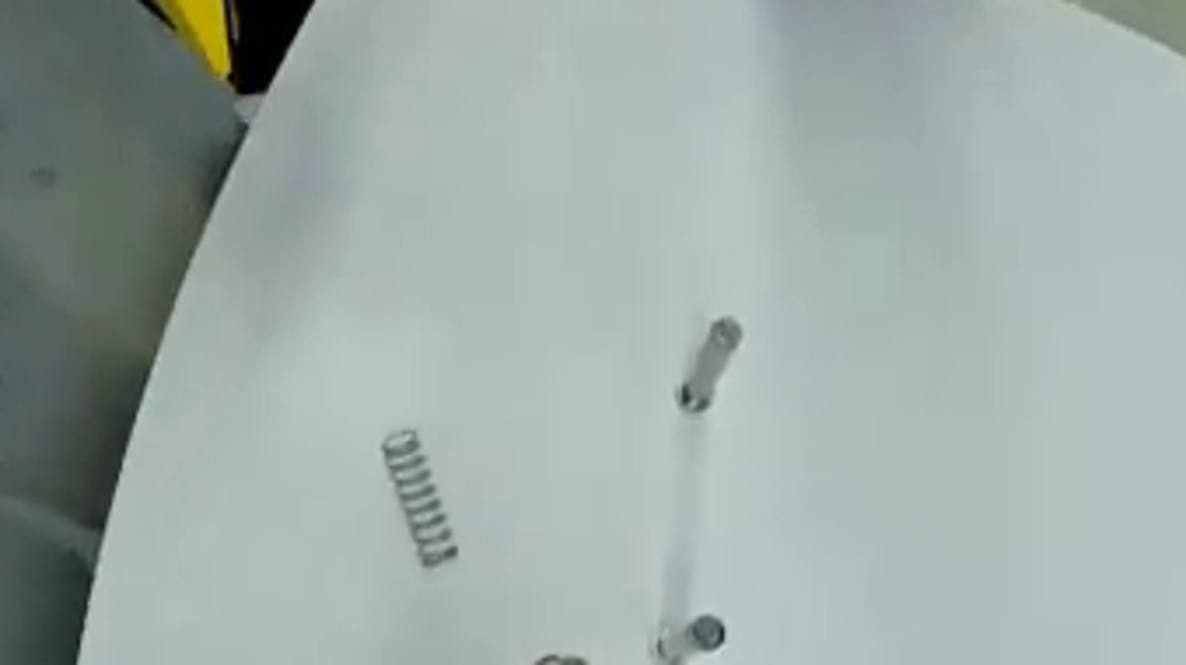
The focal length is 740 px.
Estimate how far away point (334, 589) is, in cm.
26.3
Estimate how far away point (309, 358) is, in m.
0.302
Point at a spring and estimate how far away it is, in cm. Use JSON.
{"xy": [400, 449], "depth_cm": 28.3}
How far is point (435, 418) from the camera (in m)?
0.293
